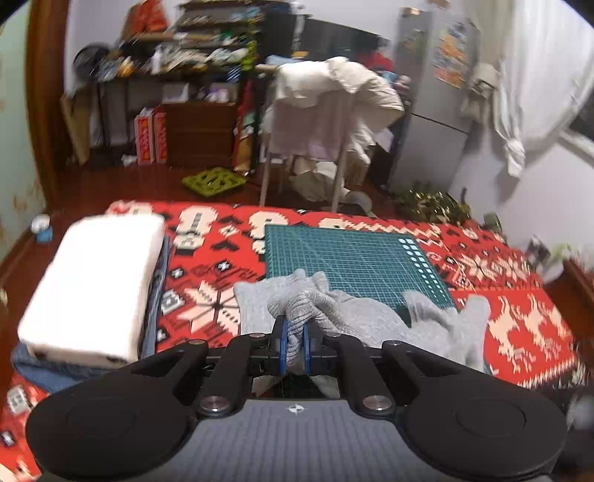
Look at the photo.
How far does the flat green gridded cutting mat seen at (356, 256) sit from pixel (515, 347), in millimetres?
approx. 324 mm
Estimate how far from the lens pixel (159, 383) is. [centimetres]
approx. 6.4 cm
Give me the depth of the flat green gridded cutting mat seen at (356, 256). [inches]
approx. 17.9 in
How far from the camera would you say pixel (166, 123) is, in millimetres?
approx. 1587 mm
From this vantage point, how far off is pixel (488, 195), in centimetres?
approx. 151.6 cm
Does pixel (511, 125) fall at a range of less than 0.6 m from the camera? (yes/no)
no
